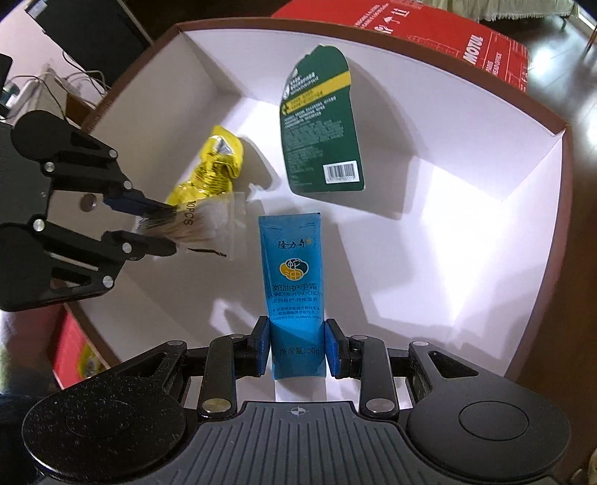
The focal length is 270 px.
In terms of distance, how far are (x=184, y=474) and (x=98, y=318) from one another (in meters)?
0.15

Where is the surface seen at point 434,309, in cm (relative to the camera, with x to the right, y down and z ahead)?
(10.4, 3.9, 19.3)

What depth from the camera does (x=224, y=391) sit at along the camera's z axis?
62mm

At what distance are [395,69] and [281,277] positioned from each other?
0.502ft

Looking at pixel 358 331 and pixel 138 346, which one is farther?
pixel 358 331

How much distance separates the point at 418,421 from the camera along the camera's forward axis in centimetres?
4.8

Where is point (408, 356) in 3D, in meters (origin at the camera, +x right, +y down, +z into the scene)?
(0.037, 0.033, 0.085)

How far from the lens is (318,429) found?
0.164ft

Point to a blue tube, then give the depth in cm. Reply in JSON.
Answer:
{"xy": [295, 284], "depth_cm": 14.8}

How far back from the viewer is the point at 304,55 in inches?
6.87

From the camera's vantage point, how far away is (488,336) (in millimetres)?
116

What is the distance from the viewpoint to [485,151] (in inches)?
6.24

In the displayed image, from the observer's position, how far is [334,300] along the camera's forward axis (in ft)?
0.70

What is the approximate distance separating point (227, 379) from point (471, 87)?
0.19 meters

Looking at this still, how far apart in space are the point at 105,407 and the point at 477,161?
0.25m

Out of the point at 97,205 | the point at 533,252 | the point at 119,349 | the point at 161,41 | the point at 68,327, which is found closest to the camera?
the point at 533,252

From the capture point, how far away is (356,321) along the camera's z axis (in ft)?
0.67

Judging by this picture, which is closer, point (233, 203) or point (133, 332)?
point (133, 332)

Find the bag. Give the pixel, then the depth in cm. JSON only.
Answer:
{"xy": [209, 224], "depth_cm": 18.6}
